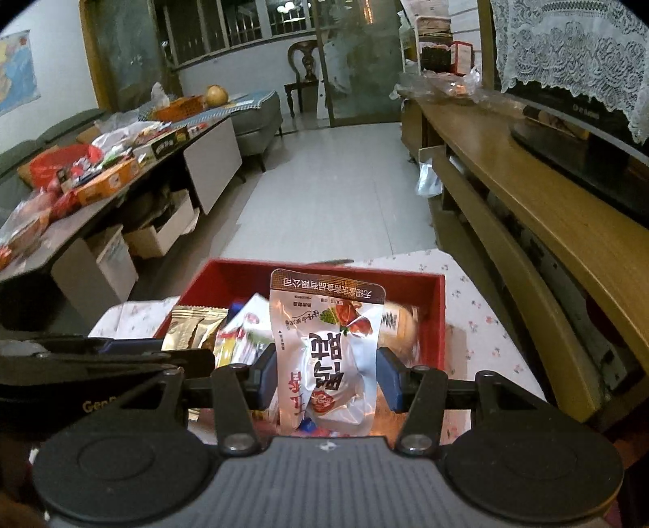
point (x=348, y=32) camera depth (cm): 191.5
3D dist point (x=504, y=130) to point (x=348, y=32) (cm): 223.9
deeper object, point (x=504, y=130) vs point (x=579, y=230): point (x=504, y=130)
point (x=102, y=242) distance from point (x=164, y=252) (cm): 22.2
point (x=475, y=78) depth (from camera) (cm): 68.6
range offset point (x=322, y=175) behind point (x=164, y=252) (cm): 64.9
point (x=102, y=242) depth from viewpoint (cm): 61.0
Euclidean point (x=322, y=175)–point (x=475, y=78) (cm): 91.7
